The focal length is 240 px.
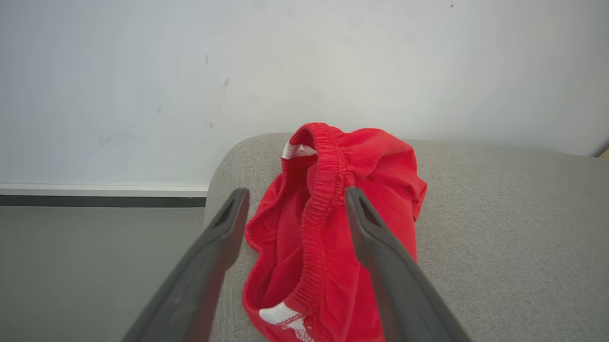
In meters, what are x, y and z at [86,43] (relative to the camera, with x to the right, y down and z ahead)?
(-0.333, -0.195, 0.360)

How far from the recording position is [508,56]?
0.439 metres

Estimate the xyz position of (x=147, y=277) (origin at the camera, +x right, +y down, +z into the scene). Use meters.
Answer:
(-0.313, 0.213, 0.456)

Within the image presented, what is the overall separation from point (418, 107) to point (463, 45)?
12.5 centimetres

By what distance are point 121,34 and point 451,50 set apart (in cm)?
54.2

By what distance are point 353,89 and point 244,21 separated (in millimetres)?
215

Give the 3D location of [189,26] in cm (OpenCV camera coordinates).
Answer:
(-17.2, -21.6, 36.6)

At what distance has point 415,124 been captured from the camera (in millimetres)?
523

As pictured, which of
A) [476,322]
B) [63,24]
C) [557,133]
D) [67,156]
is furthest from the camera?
[557,133]

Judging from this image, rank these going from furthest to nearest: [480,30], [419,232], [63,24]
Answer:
1. [480,30]
2. [63,24]
3. [419,232]

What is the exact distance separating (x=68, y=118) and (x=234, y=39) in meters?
0.344

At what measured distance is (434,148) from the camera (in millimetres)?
353

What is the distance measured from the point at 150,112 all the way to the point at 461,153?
0.531 meters

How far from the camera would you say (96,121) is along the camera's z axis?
43.9cm

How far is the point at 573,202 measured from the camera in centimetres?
29.9

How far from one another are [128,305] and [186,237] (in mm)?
164

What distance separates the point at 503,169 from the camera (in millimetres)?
338

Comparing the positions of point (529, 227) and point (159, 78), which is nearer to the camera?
point (529, 227)

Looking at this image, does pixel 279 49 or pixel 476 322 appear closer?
pixel 476 322

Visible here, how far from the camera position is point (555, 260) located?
216 mm

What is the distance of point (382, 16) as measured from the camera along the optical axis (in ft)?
1.262

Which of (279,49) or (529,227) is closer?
(529,227)

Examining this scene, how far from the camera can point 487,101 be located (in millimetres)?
498
